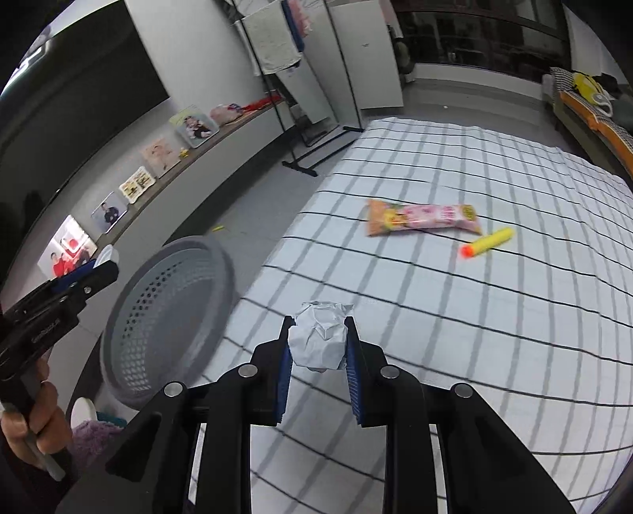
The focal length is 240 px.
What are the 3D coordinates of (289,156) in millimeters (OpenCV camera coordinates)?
(-187, -750, 1476)

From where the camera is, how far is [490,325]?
16.6 cm

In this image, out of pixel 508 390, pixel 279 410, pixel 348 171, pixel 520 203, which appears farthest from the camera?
pixel 348 171

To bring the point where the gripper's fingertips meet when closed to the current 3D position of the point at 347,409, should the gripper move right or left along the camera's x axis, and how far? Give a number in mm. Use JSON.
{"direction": "right", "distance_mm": 21}

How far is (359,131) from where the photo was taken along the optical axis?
4.753ft

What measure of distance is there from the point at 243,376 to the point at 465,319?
183mm

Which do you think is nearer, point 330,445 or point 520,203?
point 330,445

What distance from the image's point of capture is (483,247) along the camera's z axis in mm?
205

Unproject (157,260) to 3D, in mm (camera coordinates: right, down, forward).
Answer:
(-278, -16, 356)

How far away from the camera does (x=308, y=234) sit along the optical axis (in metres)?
0.29

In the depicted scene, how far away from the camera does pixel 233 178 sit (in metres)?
1.50

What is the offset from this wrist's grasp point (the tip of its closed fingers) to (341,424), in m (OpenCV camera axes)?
(0.017, 0.080, 0.028)

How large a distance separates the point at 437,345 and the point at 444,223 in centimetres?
12.7

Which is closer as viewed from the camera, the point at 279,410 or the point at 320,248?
the point at 279,410

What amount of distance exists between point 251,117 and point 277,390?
1378 millimetres

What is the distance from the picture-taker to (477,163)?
0.30 metres

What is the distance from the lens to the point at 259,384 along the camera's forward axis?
74 mm

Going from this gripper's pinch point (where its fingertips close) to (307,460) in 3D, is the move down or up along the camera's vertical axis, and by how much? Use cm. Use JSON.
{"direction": "down", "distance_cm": 10.9}

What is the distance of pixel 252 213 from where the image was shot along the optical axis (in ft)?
3.86

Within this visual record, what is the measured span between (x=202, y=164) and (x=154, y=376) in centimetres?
96.2

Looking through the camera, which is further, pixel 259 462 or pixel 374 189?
pixel 374 189

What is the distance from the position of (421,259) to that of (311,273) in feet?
0.38

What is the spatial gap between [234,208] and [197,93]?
2.490ft

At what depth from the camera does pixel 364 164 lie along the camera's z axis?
0.36 meters

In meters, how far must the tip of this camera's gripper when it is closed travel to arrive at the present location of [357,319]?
0.09

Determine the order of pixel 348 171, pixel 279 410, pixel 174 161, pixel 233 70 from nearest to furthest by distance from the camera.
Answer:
1. pixel 279 410
2. pixel 348 171
3. pixel 174 161
4. pixel 233 70

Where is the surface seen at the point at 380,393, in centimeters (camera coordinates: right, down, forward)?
(2.0, 4.0, 7.0)
